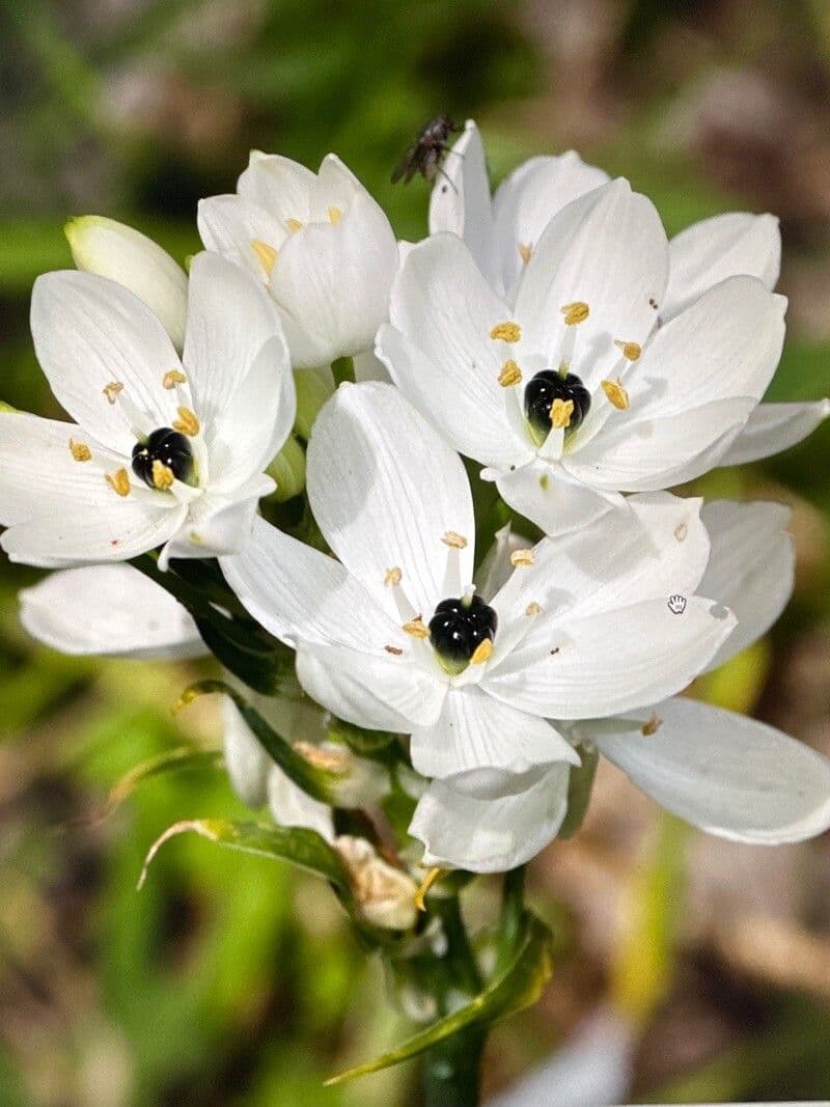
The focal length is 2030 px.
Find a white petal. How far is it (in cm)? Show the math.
Location: (614, 660)
Edge pixels: (488, 691), (734, 625)
Size in the image = sqrt((734 - 488)**2 + (691 - 625)**2) = 255 px
Real size ~ 2.0 cm
Depth = focal length * real size / size in the image = 2030 * 2.0 / 255 = 15.9 cm
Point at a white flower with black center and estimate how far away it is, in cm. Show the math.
Location: (438, 617)
Edge pixels: (252, 533), (691, 675)
Size in the image = sqrt((691 - 252)**2 + (675 - 533)**2) = 461 px
Real size ~ 3.6 cm
Depth = focal length * real size / size in the image = 2030 * 3.6 / 461 = 15.9 cm
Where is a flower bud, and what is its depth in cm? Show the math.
Location: (132, 267)
Edge pixels: (70, 219), (186, 312)
Size in the image = sqrt((186 - 70)**2 + (312 - 219)**2) = 149 px
Real size ~ 1.2 cm
Depth = focal length * real size / size in the image = 2030 * 1.2 / 149 = 16.3 cm
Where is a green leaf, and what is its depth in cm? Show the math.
Location: (486, 1003)
Edge pixels: (327, 1083), (550, 952)
Size in the image = sqrt((550 - 327)**2 + (1083 - 952)**2) = 259 px
Real size ~ 2.1 cm
Depth = focal length * real size / size in the image = 2030 * 2.1 / 259 = 16.5 cm
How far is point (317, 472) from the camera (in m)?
0.16
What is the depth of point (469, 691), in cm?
16.2
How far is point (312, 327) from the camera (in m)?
0.16
